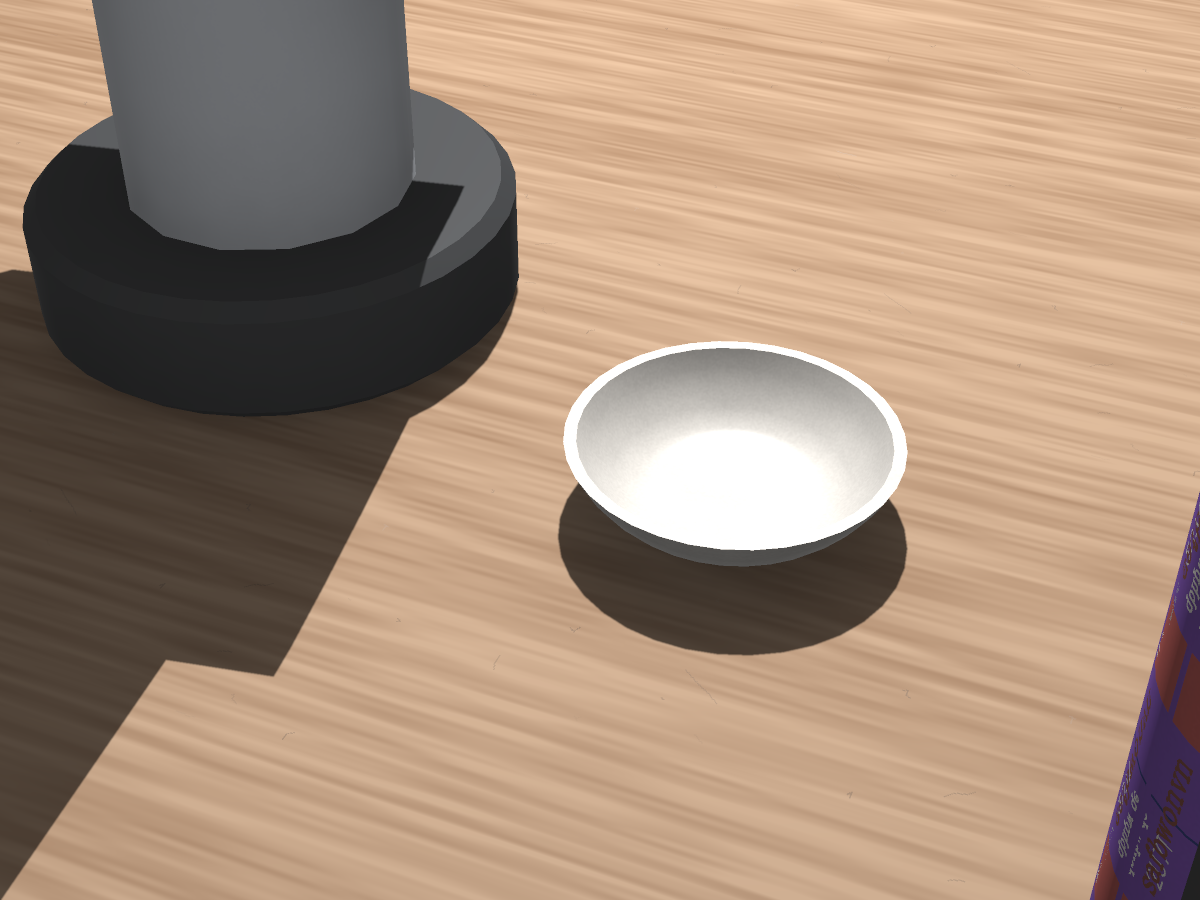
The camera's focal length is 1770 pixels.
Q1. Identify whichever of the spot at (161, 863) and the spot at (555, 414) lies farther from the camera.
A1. the spot at (555, 414)

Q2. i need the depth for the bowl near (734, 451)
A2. 435 mm

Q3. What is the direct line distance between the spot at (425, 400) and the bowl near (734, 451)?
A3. 83 mm

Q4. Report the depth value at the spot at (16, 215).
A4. 533 mm

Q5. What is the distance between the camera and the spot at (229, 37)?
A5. 415 mm

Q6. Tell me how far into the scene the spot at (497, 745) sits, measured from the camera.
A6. 364 mm

